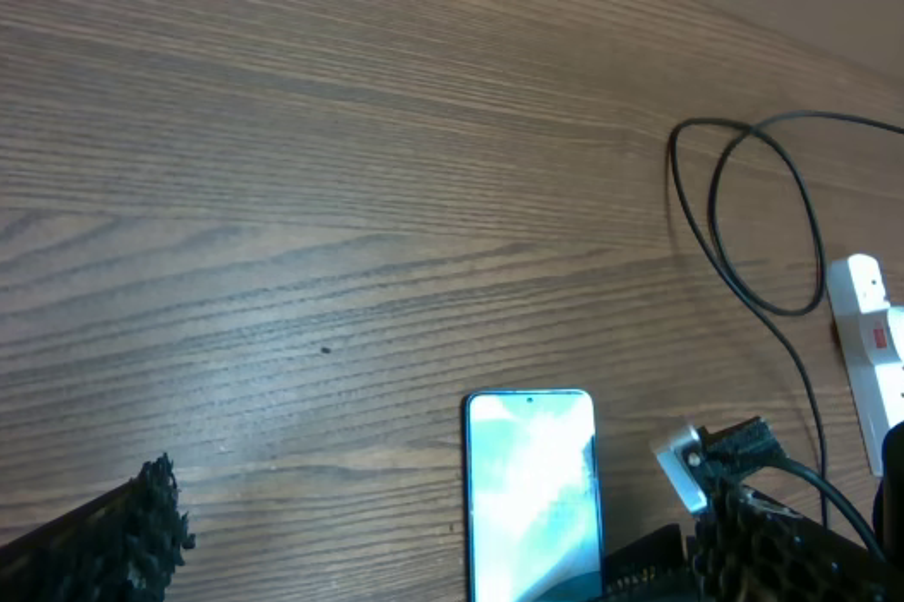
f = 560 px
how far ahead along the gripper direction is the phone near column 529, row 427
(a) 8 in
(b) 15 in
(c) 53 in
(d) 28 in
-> (a)
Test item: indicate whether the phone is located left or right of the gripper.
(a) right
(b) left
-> (a)
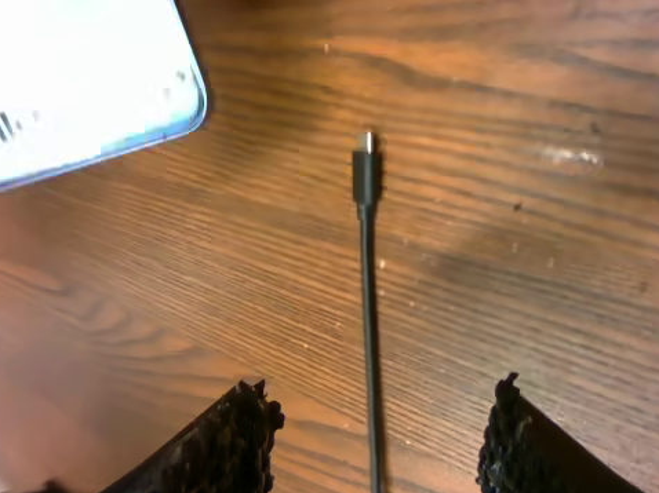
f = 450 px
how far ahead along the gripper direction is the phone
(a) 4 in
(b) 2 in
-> (b)
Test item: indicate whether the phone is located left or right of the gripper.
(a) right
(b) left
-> (b)
